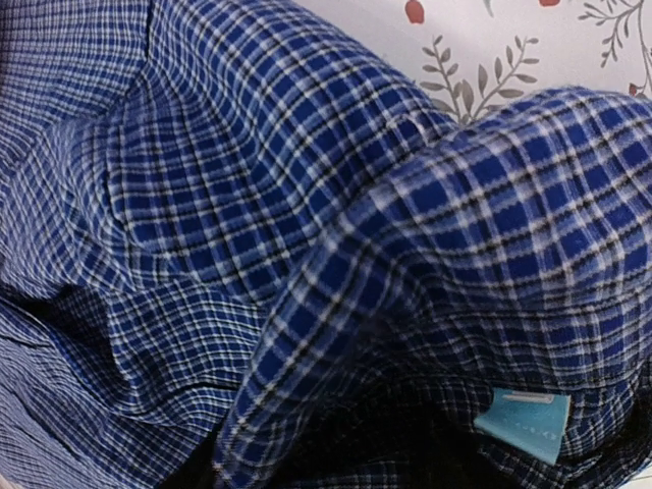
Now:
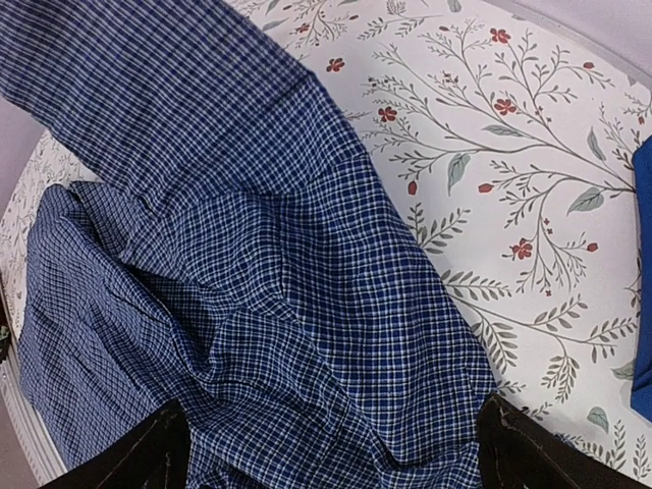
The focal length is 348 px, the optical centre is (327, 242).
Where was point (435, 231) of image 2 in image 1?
[488, 87]
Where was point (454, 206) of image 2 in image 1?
[508, 34]
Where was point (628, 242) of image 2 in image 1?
out of view
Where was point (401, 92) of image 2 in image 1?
out of view
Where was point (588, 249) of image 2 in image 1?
out of view
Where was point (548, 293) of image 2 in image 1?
out of view
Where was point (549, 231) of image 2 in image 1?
out of view
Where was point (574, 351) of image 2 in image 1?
out of view
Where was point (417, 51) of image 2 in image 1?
out of view
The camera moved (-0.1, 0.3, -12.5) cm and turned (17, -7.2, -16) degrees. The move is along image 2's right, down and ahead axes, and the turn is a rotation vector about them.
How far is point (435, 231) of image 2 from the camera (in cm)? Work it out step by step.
Match in image 1: (488, 87)
Lens distortion: too large to triangulate
Depth by eye: about 21.9 cm
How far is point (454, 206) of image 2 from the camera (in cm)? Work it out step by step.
Match in image 1: (508, 34)
Lens distortion: too large to triangulate
Depth by eye: about 21.8 cm
